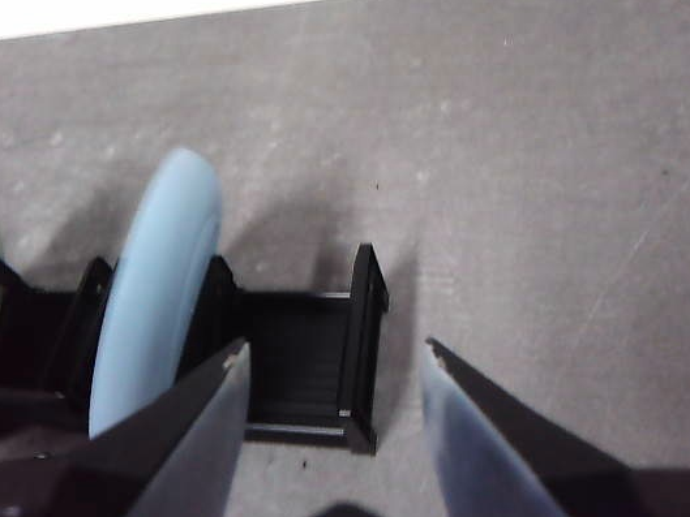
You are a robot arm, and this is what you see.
Camera-to-spot at pixel x=335, y=117 range?
A) 12.6 centimeters
B) 57.0 centimeters
C) 26.8 centimeters
Answer: B) 57.0 centimeters
Range to the spot at pixel x=462, y=236?
A) 211.8 centimeters
B) 451.1 centimeters
C) 46.7 centimeters
D) 99.5 centimeters
Answer: C) 46.7 centimeters
How far does the spot at pixel x=30, y=7 lie from the point of view of this shot?
A) 203.9 centimeters
B) 75.3 centimeters
C) 335.6 centimeters
D) 123.9 centimeters
Answer: B) 75.3 centimeters
